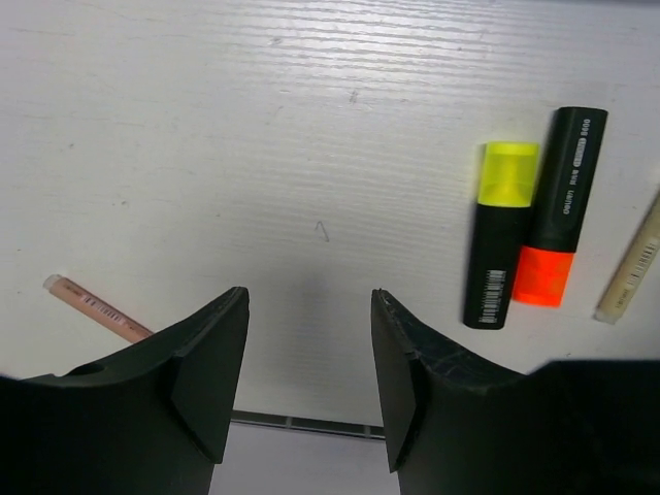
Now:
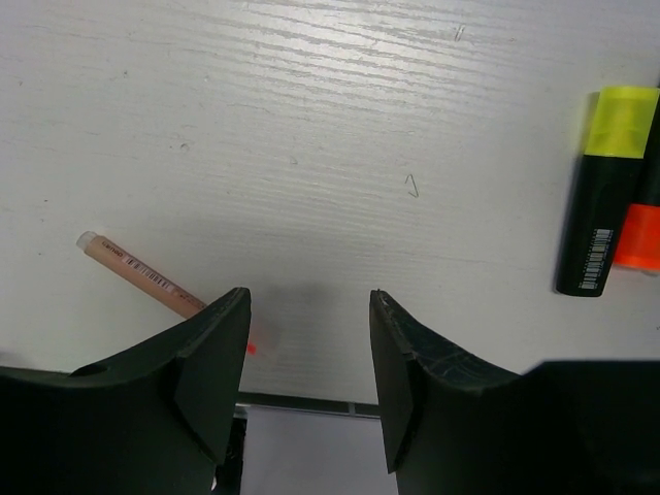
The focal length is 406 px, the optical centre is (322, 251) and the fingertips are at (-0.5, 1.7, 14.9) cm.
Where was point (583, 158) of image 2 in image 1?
[477, 205]
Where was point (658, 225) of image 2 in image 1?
[550, 266]
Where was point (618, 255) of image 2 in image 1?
[515, 292]
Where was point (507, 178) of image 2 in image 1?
[410, 223]
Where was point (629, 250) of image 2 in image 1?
[526, 288]
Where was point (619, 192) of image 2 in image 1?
[508, 237]
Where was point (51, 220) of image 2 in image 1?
[24, 265]
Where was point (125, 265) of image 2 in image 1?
[83, 303]
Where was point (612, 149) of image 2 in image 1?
[500, 199]
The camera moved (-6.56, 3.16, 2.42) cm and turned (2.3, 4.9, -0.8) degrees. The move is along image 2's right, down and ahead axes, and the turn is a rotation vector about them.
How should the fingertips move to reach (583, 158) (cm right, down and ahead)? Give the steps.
Same point in image 1: (477, 205)
Lens distortion: small
Without the rotation = (477, 205) rotated by (-2.3, -4.9, 0.8) degrees = (438, 224)
Shift in x = 438 - 583 = -145 px
Pixels from centre = 438 - 322 = 116 px
Depth = (focal length * move right - pixels from centre * move ahead) / shift = (406 * (-6.56) - 116 * 2.42) / (-145) = (-2663.36 - 280.72) / (-145) = -2944.08 / (-145) = 20.3 cm
Right of the camera ≈ 13.3 cm
Down from the camera ≈ -4.7 cm
Offset = (right, down, depth) - fingertips = (13.3, -4.7, 20.3) - (-0.5, 1.7, 14.9) = (13.8, -6.4, 5.4) cm
If I closed now, would that point be between the fingertips? no
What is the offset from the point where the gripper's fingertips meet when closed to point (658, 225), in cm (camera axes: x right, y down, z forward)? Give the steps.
Same point in image 1: (550, 266)
Lens distortion: small
Without the rotation = (550, 266) rotated by (-2.3, -4.9, 0.8) degrees = (506, 284)
Shift in x = 506 - 658 = -152 px
Pixels from centre = 506 - 322 = 184 px
Depth = (focal length * move right - pixels from centre * move ahead) / shift = (406 * (-6.56) - 184 * 2.42) / (-152) = (-2663.36 - 445.28) / (-152) = -3108.64 / (-152) = 20.5 cm
Right of the camera ≈ 17.2 cm
Down from the camera ≈ -1.3 cm
Offset = (right, down, depth) - fingertips = (17.2, -1.3, 20.5) - (-0.5, 1.7, 14.9) = (17.7, -3.0, 5.6) cm
If I closed now, would that point be between the fingertips? no
